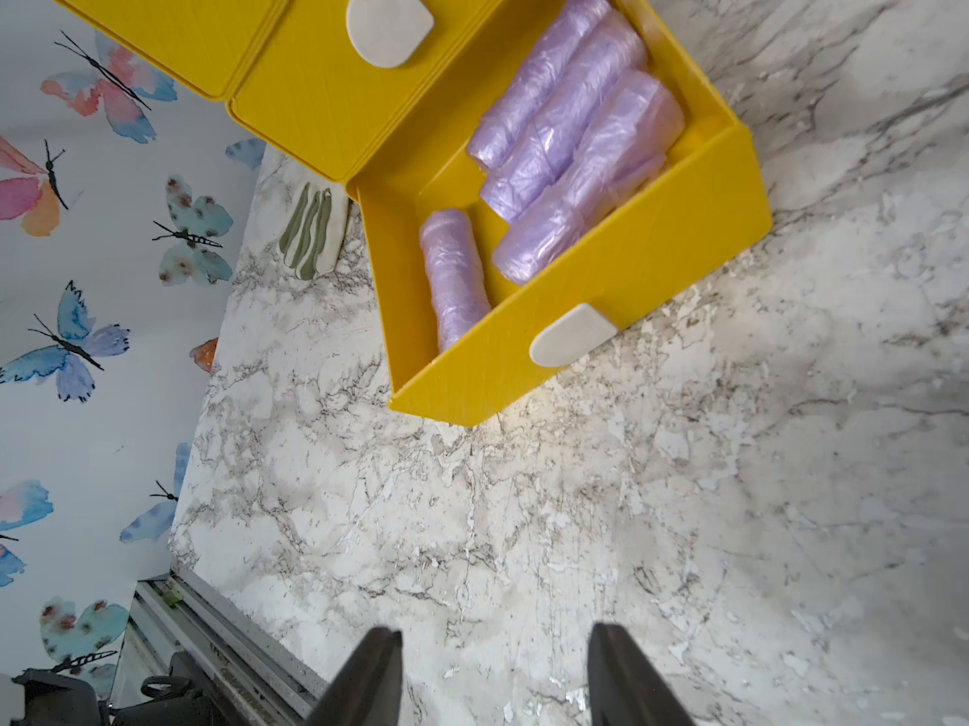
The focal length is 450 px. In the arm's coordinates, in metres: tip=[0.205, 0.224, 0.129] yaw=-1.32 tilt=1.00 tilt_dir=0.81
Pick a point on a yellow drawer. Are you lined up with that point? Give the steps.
Yellow drawer: at (374, 126)
Going straight down, the gripper lands at: (677, 614)
Error right in the image: about -0.113 m
Error up in the image: about 0.244 m
Image right, in the arm's axes = (cos(yaw), sin(yaw)) = (cos(-1.32), sin(-1.32)) = (0.248, -0.969)
Image up, in the arm's axes = (-sin(yaw), cos(yaw)) = (0.969, 0.248)
Move = error right * image right + error up * image up = -0.113 * (0.248, -0.969) + 0.244 * (0.969, 0.248) = (0.208, 0.170) m
Goal = tip + move = (0.205, 0.224) + (0.208, 0.170) = (0.413, 0.394) m
Distance to move = sqrt(0.208^2 + 0.170^2) = 0.269 m
Lined up (within 0.02 m)? 0.269 >= 0.02, so no
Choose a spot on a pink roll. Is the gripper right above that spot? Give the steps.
Pink roll: at (637, 126)
Going straight down, the gripper lands at: (677, 614)
Error right in the image: about 0.019 m (measured parallel to the ground, though from here the point appears left of the landing spot)
Error up in the image: about 0.196 m
Image right, in the arm's axes = (cos(yaw), sin(yaw)) = (cos(-1.32), sin(-1.32)) = (0.248, -0.969)
Image up, in the arm's axes = (-sin(yaw), cos(yaw)) = (0.969, 0.248)
Move = error right * image right + error up * image up = 0.019 * (0.248, -0.969) + 0.196 * (0.969, 0.248) = (0.195, 0.030) m
Goal = tip + move = (0.205, 0.224) + (0.195, 0.030) = (0.400, 0.254) m
Distance to move = sqrt(0.195^2 + 0.030^2) = 0.197 m
Lined up (within 0.02 m)? 0.197 >= 0.02, so no
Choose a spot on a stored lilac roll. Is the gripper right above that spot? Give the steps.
Stored lilac roll: at (539, 74)
Going straight down, the gripper lands at: (677, 614)
Error right in the image: about -0.027 m
Error up in the image: about 0.261 m
Image right, in the arm's axes = (cos(yaw), sin(yaw)) = (cos(-1.32), sin(-1.32)) = (0.248, -0.969)
Image up, in the arm's axes = (-sin(yaw), cos(yaw)) = (0.969, 0.248)
Move = error right * image right + error up * image up = -0.027 * (0.248, -0.969) + 0.261 * (0.969, 0.248) = (0.246, 0.091) m
Goal = tip + move = (0.205, 0.224) + (0.246, 0.091) = (0.451, 0.315) m
Distance to move = sqrt(0.246^2 + 0.091^2) = 0.262 m
Lined up (within 0.02 m)? 0.262 >= 0.02, so no
